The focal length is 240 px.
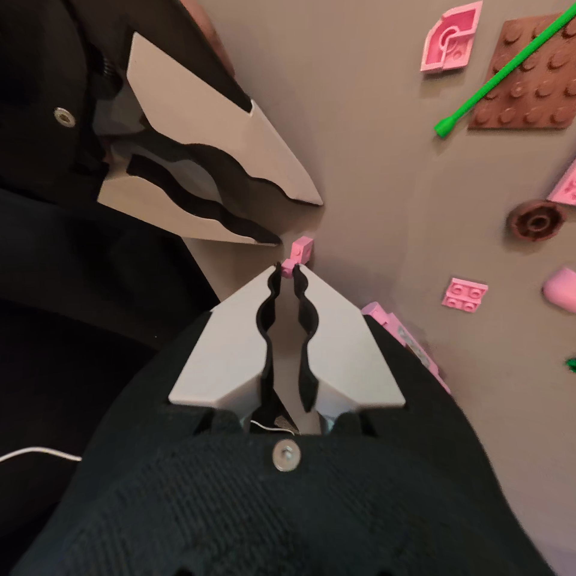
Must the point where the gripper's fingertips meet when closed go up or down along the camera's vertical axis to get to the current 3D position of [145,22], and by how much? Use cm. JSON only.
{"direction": "up", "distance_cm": 6.7}

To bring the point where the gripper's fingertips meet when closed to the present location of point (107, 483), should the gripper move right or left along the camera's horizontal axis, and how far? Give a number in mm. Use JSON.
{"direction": "left", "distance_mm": 36}

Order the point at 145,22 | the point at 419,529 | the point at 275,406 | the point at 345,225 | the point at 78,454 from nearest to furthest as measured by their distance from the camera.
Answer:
the point at 419,529
the point at 145,22
the point at 345,225
the point at 78,454
the point at 275,406

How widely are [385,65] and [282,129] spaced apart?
0.190 feet

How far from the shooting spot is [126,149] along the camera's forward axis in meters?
0.120

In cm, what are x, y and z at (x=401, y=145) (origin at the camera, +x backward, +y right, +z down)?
(-11.9, 5.6, -7.0)

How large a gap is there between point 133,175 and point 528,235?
17.7 cm

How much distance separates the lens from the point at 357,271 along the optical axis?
15.9cm

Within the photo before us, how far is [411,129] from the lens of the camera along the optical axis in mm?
114

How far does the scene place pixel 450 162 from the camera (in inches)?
4.46

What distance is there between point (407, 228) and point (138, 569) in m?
0.152

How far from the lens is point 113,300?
7.97 inches

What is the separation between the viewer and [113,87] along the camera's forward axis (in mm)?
85

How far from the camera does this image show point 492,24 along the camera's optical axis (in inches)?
3.56

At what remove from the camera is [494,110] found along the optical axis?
97 millimetres

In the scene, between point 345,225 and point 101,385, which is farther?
point 101,385

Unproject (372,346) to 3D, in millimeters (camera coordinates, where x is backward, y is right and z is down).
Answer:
(-80, 28, 19)

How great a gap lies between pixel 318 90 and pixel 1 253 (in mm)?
241

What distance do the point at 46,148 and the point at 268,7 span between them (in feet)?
0.399

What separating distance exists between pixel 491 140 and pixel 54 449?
30.6cm

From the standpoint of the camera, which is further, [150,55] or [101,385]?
[101,385]

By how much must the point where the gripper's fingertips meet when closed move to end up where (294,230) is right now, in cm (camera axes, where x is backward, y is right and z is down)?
(-1.5, 0.4, -2.5)

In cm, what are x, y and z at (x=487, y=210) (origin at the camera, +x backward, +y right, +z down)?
(-11.5, 9.4, -3.7)

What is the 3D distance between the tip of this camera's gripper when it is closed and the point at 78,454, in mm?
200

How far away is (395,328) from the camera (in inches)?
5.98

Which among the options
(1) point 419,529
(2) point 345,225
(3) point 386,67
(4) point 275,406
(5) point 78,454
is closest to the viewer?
(1) point 419,529

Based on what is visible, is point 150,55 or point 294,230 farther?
point 294,230
